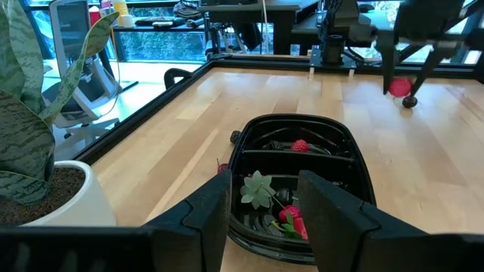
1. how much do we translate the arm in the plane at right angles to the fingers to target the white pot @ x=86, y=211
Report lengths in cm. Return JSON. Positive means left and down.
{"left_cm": 15.5, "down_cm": 8.4}
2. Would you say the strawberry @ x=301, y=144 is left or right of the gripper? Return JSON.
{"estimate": "right"}
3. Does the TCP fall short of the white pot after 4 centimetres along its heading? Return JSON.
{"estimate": true}
